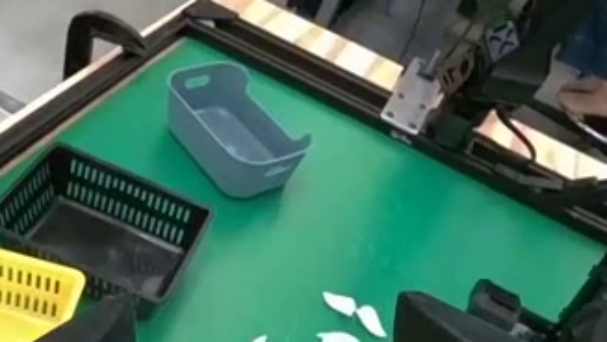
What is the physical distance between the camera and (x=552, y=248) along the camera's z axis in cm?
73.9

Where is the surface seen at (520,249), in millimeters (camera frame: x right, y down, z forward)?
(240, 91, 716)

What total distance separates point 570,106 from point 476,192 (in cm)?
205.7

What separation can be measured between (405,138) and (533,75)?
0.164m

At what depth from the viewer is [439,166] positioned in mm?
783

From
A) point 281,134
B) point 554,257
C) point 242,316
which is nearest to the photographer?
point 242,316

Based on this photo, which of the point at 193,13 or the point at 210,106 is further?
the point at 193,13

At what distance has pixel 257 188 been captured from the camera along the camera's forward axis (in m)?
0.611

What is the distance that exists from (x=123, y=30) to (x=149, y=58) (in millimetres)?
48

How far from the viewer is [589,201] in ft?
2.520

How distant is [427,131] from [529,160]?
0.141 meters

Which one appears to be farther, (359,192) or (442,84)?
(442,84)

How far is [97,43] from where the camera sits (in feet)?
2.490

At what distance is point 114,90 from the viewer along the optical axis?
0.675 metres

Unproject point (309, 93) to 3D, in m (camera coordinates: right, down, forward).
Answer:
(0.004, -0.099, 0.802)

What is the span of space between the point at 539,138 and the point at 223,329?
0.597 metres

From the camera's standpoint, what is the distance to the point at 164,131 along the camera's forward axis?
0.652 meters

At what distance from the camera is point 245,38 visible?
842 millimetres

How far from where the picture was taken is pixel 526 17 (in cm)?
66.7

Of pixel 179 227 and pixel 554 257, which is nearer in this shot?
pixel 179 227

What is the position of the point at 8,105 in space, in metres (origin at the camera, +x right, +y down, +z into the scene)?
(-0.912, -0.208, 1.762)

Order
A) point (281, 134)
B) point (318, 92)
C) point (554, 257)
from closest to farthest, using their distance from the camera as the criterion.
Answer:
1. point (281, 134)
2. point (554, 257)
3. point (318, 92)

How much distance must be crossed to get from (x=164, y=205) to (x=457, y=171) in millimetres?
409
